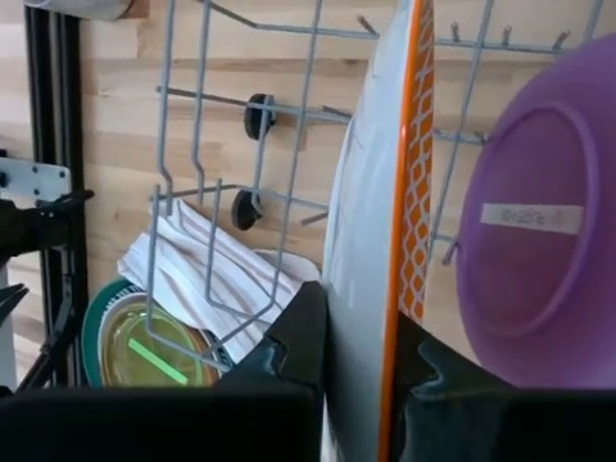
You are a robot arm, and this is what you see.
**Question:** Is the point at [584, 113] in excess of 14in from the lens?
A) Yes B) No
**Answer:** B) No

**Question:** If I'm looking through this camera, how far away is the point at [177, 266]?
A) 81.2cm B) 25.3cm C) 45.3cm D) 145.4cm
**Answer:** C) 45.3cm

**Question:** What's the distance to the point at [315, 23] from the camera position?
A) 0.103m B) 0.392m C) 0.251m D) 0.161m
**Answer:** B) 0.392m

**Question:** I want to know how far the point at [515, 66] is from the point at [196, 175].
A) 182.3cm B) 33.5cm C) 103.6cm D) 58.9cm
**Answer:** B) 33.5cm

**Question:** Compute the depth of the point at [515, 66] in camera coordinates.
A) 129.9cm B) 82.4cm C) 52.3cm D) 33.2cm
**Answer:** D) 33.2cm

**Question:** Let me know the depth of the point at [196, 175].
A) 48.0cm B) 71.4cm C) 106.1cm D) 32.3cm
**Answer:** A) 48.0cm

